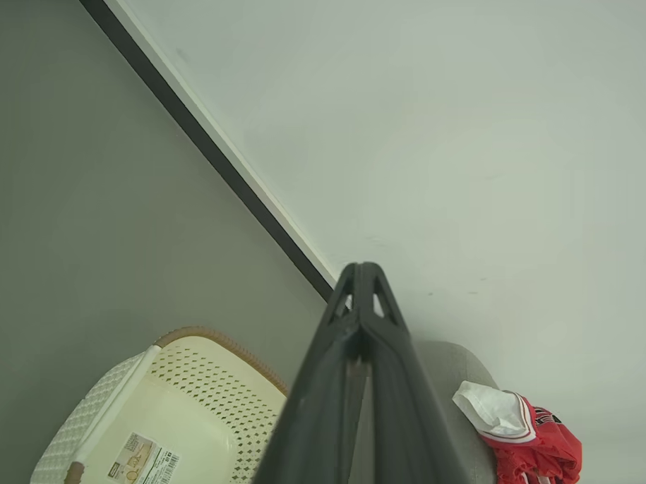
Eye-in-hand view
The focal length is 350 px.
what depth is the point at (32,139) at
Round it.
48 cm
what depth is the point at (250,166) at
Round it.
70 cm
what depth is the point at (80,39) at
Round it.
59 cm
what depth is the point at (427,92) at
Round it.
55 cm
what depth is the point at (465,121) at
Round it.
56 cm
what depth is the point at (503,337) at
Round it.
81 cm
